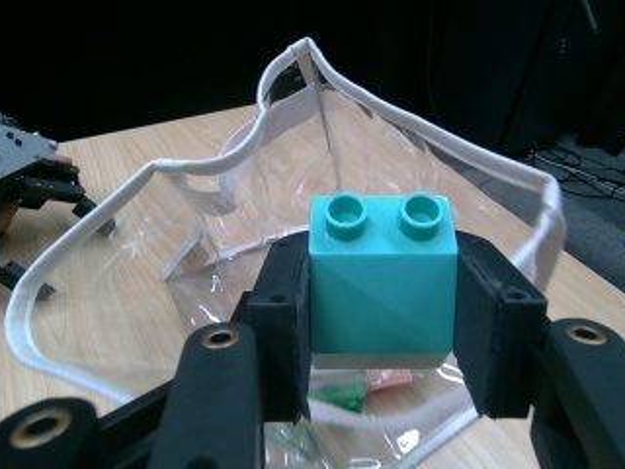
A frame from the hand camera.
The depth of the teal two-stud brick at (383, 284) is 91 millimeters.
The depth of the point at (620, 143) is 1787 millimeters.
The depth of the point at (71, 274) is 403 millimeters.
